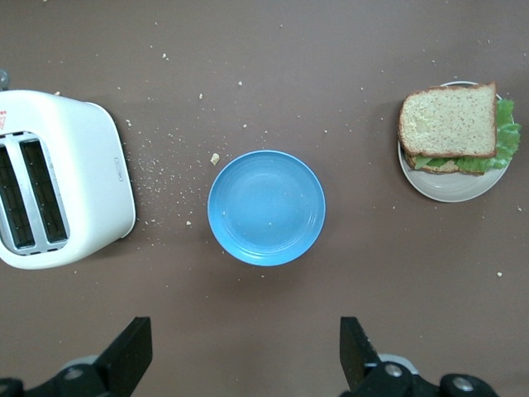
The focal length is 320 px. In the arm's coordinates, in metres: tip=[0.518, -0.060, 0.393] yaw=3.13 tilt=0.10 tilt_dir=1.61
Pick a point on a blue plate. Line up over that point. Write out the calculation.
Blue plate: pixel (266, 208)
Where the gripper would land: (260, 196)
Gap right in the image ≈ 0.010 m
Gap up in the image ≈ -0.021 m
Image right, in the arm's axes = (cos(yaw), sin(yaw)) = (cos(3.13), sin(3.13)) = (-1.000, 0.012)
Image up, in the arm's axes = (-sin(yaw), cos(yaw)) = (-0.012, -1.000)
Move = gap right · image right + gap up · image up = 0.010 · (-1.000, 0.012) + (-0.021) · (-0.012, -1.000) = (-0.010, 0.021) m
New position = tip + move = (0.518, -0.060) + (-0.010, 0.021) = (0.508, -0.039) m
Length of the move = √((-0.010)² + 0.021²) = 0.023 m
Already lined up (within 0.02 m)? 0.023 ≥ 0.02, so no
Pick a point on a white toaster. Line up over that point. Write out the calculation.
White toaster: pixel (57, 178)
Where the gripper would land: (260, 196)
Gap right in the image ≈ -0.242 m
Gap up in the image ≈ 0.055 m
Image right, in the arm's axes = (cos(yaw), sin(yaw)) = (cos(3.13), sin(3.13)) = (-1.000, 0.012)
Image up, in the arm's axes = (-sin(yaw), cos(yaw)) = (-0.012, -1.000)
Move = gap right · image right + gap up · image up = -0.242 · (-1.000, 0.012) + 0.055 · (-0.012, -1.000) = (0.241, -0.058) m
New position = tip + move = (0.518, -0.060) + (0.241, -0.058) = (0.759, -0.118) m
Length of the move = √(0.241² + (-0.058)²) = 0.248 m
Already lined up (within 0.02 m)? 0.248 ≥ 0.02, so no
